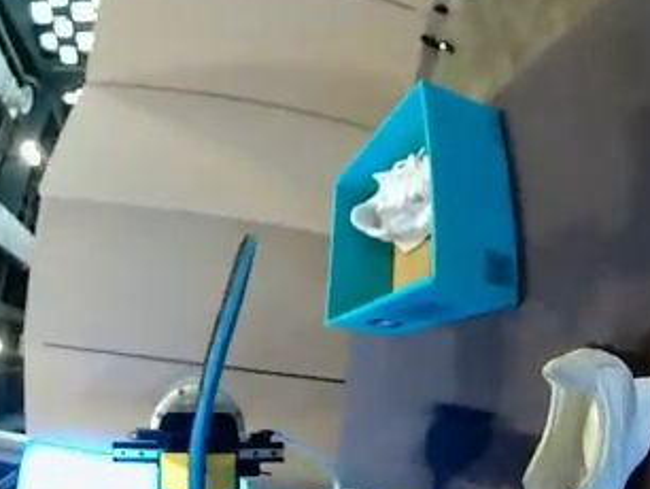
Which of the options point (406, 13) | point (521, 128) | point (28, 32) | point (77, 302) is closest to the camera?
point (521, 128)

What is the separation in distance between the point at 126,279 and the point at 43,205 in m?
0.53

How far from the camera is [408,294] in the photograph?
561 millimetres

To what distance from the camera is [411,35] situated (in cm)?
245.2

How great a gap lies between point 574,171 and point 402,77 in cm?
222.6

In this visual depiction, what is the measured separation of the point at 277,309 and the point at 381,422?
1.24 meters

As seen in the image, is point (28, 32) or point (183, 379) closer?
point (183, 379)

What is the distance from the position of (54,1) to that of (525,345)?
6114mm

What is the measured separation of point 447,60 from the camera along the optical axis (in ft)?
7.83

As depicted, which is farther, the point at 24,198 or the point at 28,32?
the point at 24,198

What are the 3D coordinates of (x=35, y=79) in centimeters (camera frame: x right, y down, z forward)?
(-389.4, -266.9, 520.3)

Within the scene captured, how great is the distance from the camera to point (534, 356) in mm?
498

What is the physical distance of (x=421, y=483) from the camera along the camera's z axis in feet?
2.10

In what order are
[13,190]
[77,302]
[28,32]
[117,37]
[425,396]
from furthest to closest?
[13,190]
[28,32]
[117,37]
[77,302]
[425,396]

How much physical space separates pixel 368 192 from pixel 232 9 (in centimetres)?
180.3

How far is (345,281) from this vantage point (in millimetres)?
867

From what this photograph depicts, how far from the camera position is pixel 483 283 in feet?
1.74

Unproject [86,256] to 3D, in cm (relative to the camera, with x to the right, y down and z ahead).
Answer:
(-103.7, 1.3, 177.5)

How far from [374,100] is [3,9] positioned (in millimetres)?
5170

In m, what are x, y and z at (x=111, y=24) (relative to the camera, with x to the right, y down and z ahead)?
(-1.036, -1.262, 2.023)

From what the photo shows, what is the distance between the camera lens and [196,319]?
1.91m

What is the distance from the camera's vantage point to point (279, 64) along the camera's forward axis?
2.32 metres

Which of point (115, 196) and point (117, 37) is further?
point (117, 37)
